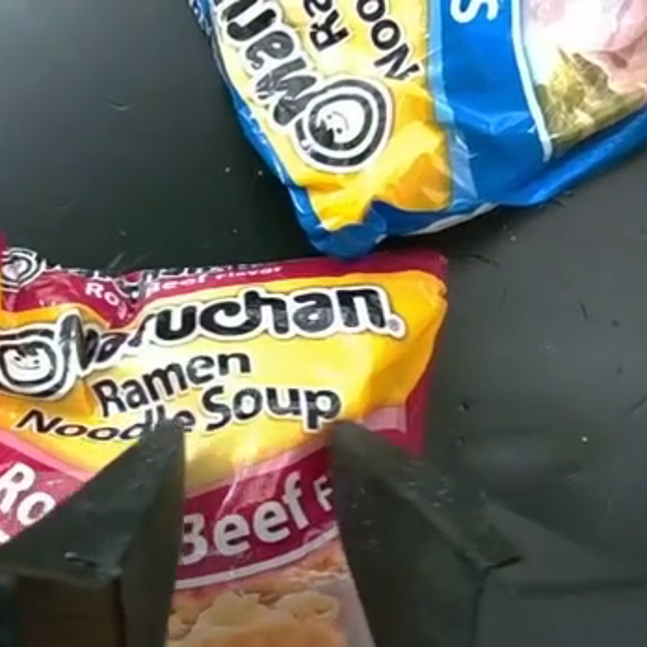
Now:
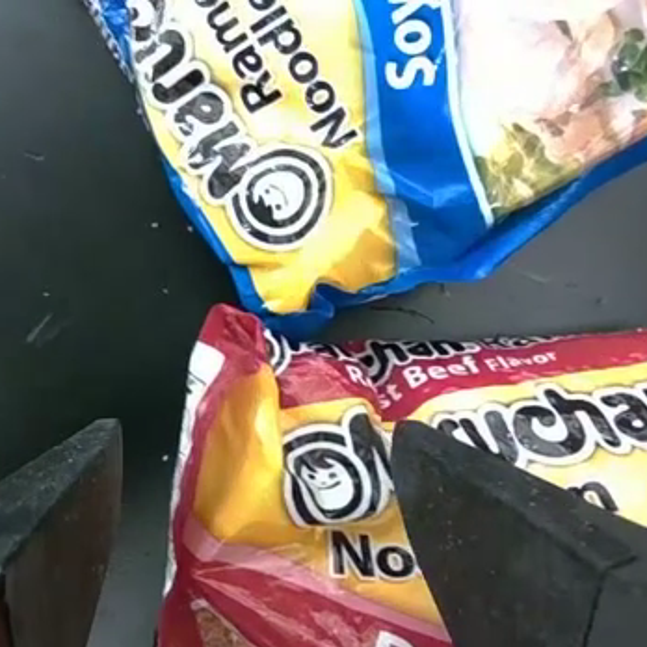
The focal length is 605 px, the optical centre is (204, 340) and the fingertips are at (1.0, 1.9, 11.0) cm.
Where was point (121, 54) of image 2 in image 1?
[202, 10]
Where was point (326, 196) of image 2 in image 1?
[386, 123]
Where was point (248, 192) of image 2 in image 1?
[310, 118]
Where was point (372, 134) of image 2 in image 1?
[434, 67]
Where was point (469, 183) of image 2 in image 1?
[528, 110]
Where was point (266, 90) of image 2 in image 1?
[334, 28]
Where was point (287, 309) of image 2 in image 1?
[342, 225]
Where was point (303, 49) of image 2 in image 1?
out of view
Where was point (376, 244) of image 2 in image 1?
[432, 170]
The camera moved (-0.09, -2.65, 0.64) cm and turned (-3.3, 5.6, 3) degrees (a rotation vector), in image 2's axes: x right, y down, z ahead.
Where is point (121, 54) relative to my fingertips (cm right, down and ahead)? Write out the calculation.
In image 1: (202, 10)
Lens distortion: small
Without the rotation = (202, 10) rotated by (3.3, -5.6, -3) degrees = (123, -37)
Disparity in y = -37 - 54 = -91 px
Pixels from centre = -37 - 340 = -377 px
Depth = (focal length × move down - pixels from centre × move ahead) / disparity = (605 × (-2.65) - (-377) × 0.64) / (-91) = (-1603.25 - (-241.28)) / (-91) = -1361.97 / (-91) = 15.0 cm
Right of the camera = (x - centre x) × depth / focal length = (121 - 204) × 15.0 / 605 = -2.1 cm
Down from the camera = (y - centre y) × depth / focal length = (54 - 340) × 15.0 / 605 = -7.1 cm
Offset = (right, down, depth) - fingertips = (-2.1, -7.1, 15.0) - (1.0, 1.9, 11.0) = (-3.1, -9.0, 4.0) cm
Would the fingertips close on that exact spot? no
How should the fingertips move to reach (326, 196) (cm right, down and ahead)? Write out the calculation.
In image 1: (386, 123)
Lens distortion: small
Without the rotation = (386, 123) rotated by (3.3, -5.6, -3) degrees = (314, 81)
Disparity in y = 81 - 196 = -115 px
Pixels from centre = 81 - 340 = -259 px
Depth = (focal length × move down - pixels from centre × move ahead) / disparity = (605 × (-2.65) - (-259) × 0.64) / (-115) = (-1603.25 - (-165.76)) / (-115) = -1437.49 / (-115) = 12.5 cm
Right of the camera = (x - centre x) × depth / focal length = (326 - 204) × 12.5 / 605 = 2.5 cm
Down from the camera = (y - centre y) × depth / focal length = (196 - 340) × 12.5 / 605 = -3.0 cm
Offset = (right, down, depth) - fingertips = (2.5, -3.0, 12.5) - (1.0, 1.9, 11.0) = (1.5, -4.9, 1.5) cm
Would the fingertips close on that exact spot? no
